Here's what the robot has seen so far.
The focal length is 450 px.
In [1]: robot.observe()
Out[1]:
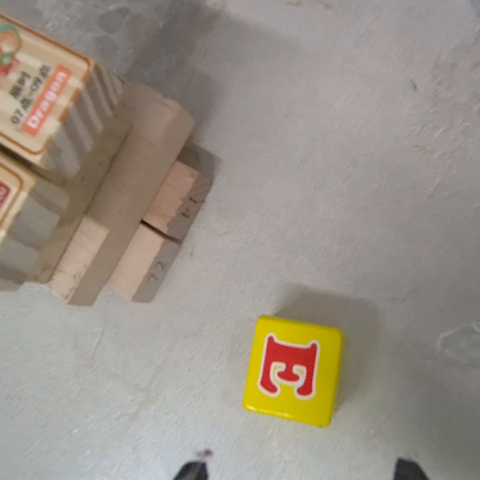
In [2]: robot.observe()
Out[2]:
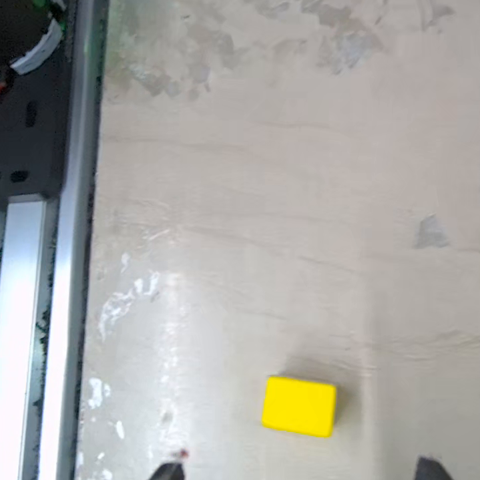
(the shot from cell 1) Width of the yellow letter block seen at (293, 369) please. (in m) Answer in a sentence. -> The physical width of the yellow letter block seen at (293, 369) comes out to 0.029 m.
